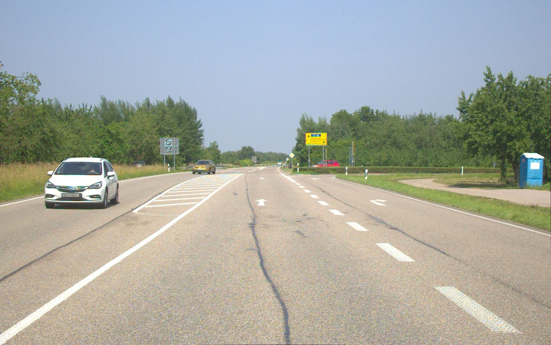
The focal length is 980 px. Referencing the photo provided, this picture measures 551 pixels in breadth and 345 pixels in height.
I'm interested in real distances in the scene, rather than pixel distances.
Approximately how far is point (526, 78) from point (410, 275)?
58565 mm

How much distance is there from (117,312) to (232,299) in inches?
56.5

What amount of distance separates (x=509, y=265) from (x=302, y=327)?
6.08m

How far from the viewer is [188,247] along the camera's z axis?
1654 cm

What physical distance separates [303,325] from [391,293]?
7.81ft

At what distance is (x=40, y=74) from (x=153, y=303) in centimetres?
5318

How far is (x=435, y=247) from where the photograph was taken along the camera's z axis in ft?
55.6

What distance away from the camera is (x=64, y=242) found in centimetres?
1733

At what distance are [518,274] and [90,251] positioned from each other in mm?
6828

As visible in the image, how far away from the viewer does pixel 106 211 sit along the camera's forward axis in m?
27.2

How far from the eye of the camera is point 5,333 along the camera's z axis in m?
8.30

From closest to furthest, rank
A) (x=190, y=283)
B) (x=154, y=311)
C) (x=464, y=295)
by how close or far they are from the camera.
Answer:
(x=154, y=311), (x=464, y=295), (x=190, y=283)

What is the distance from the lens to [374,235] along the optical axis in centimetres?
1933

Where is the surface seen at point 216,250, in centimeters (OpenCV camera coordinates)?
(-93, 132, 1612)

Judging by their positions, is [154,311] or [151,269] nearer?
[154,311]

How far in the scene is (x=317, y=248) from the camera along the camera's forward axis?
651 inches

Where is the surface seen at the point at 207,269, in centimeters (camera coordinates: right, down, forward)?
(-89, 135, 1337)

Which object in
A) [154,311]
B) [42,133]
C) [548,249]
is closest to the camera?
[154,311]

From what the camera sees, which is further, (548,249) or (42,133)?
(42,133)

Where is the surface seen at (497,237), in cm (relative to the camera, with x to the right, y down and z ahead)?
(431, 131, 1889)

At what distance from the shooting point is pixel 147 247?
16520 millimetres

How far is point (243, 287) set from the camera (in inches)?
448

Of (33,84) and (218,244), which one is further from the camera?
(33,84)
